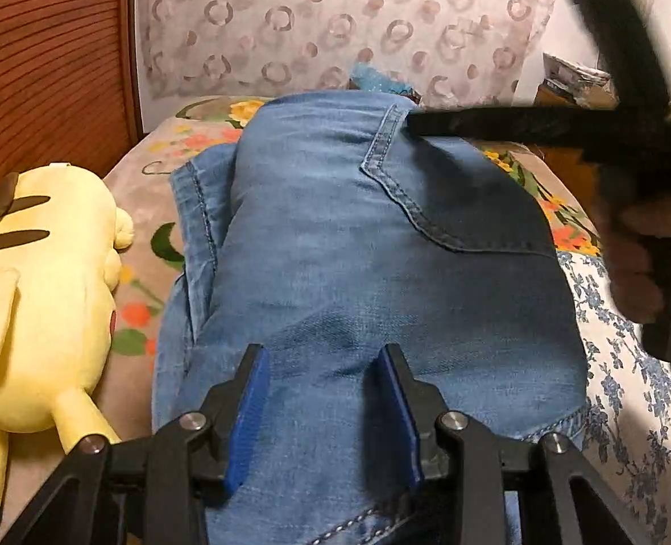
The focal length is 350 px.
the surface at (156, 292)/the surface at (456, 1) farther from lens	the surface at (456, 1)
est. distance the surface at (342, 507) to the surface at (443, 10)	2.058 metres
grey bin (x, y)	not in view
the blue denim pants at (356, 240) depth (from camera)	0.150 metres
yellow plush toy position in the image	(32, 296)
